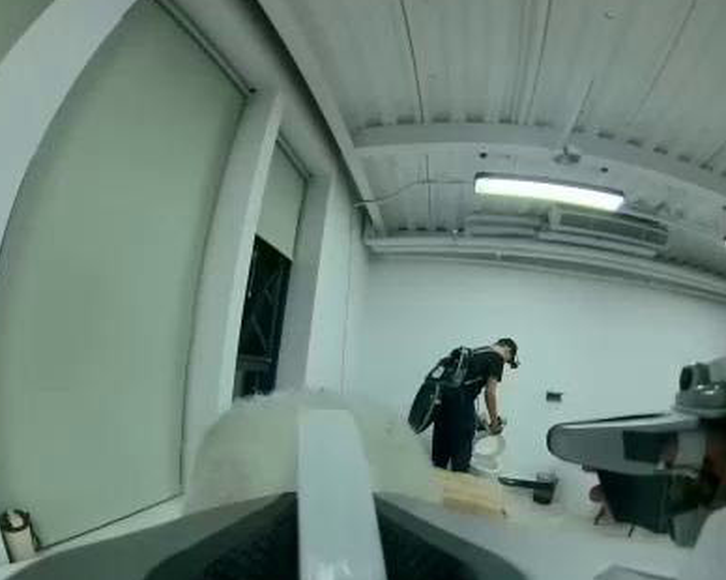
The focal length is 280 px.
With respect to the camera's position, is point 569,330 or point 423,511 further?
point 569,330

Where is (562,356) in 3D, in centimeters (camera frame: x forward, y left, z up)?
(287.0, -229.5, -64.3)

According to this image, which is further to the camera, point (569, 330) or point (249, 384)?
point (569, 330)

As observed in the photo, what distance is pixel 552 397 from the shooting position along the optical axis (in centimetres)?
274.6

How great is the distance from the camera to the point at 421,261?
3462mm

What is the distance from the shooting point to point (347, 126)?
7.110 ft

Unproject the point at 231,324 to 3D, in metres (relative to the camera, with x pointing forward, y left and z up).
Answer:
(1.119, 0.558, -0.131)

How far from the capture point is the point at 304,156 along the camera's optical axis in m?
2.075

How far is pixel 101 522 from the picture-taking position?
0.523 m

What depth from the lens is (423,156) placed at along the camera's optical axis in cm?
241.6

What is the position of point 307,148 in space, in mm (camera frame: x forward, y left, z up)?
(2010, 374, 1034)

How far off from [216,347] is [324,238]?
128.9 cm

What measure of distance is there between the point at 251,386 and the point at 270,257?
0.958 meters

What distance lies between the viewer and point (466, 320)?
3.168 metres

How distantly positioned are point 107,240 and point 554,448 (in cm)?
120.1

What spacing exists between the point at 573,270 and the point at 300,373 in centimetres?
328.9

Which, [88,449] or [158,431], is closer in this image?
[88,449]

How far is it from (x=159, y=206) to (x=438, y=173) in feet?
7.527

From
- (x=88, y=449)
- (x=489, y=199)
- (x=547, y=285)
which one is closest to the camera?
(x=88, y=449)

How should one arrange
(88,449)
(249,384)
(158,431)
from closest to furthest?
(88,449), (158,431), (249,384)

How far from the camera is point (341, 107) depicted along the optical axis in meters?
2.010

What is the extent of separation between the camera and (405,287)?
340.5 centimetres

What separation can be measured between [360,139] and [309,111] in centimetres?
44.5
